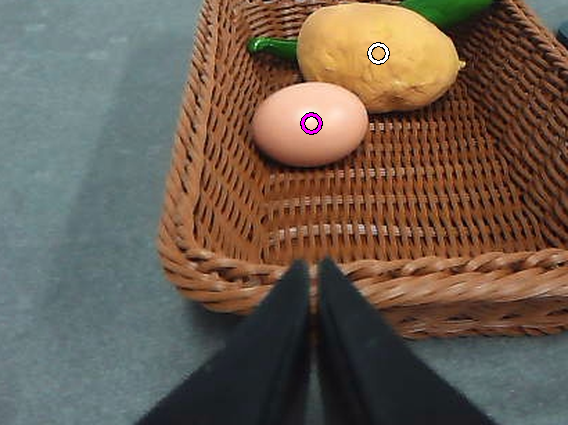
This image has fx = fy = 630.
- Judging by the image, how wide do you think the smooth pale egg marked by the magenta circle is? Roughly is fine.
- That'd be about 6 cm.
